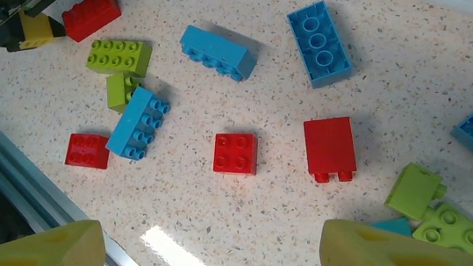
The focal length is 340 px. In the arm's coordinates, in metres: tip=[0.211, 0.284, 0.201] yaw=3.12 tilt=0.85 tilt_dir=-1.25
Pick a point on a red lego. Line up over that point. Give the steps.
Red lego: pixel (329, 140)
Where the gripper would land: (300, 228)
Gap right in the picture ≈ 0.029 m
Gap up in the picture ≈ 0.059 m
Picture right, in the arm's axes = (cos(yaw), sin(yaw)) = (cos(3.12), sin(3.12)) = (-1.000, 0.022)
Picture up, in the arm's axes = (-sin(yaw), cos(yaw)) = (-0.022, -1.000)
Move = gap right × picture right + gap up × picture up = 0.029 × (-1.000, 0.022) + 0.059 × (-0.022, -1.000) = (-0.030, -0.058) m
New position = tip + move = (0.211, 0.284) + (-0.030, -0.058) = (0.181, 0.226) m
Length of the move = √((-0.030)² + (-0.058)²) = 0.065 m
Already lined up (within 0.02 m)? 0.065 ≥ 0.02, so no
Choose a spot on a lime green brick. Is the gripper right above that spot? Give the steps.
Lime green brick: pixel (419, 185)
Where the gripper would land: (300, 228)
Gap right in the picture ≈ 0.078 m
Gap up in the picture ≈ 0.026 m
Picture right, in the arm's axes = (cos(yaw), sin(yaw)) = (cos(3.12), sin(3.12)) = (-1.000, 0.022)
Picture up, in the arm's axes = (-sin(yaw), cos(yaw)) = (-0.022, -1.000)
Move = gap right × picture right + gap up × picture up = 0.078 × (-1.000, 0.022) + 0.026 × (-0.022, -1.000) = (-0.079, -0.024) m
New position = tip + move = (0.211, 0.284) + (-0.079, -0.024) = (0.132, 0.260) m
Length of the move = √((-0.079)² + (-0.024)²) = 0.083 m
Lined up (within 0.02 m)? 0.083 ≥ 0.02, so no
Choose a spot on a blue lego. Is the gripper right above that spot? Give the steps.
Blue lego: pixel (206, 48)
Where the gripper would land: (300, 228)
Gap right in the picture ≈ -0.062 m
Gap up in the picture ≈ 0.148 m
Picture right, in the arm's axes = (cos(yaw), sin(yaw)) = (cos(3.12), sin(3.12)) = (-1.000, 0.022)
Picture up, in the arm's axes = (-sin(yaw), cos(yaw)) = (-0.022, -1.000)
Move = gap right × picture right + gap up × picture up = -0.062 × (-1.000, 0.022) + 0.148 × (-0.022, -1.000) = (0.059, -0.149) m
New position = tip + move = (0.211, 0.284) + (0.059, -0.149) = (0.270, 0.135) m
Length of the move = √(0.059² + (-0.149)²) = 0.160 m
Lined up (within 0.02 m)? 0.160 ≥ 0.02, so no
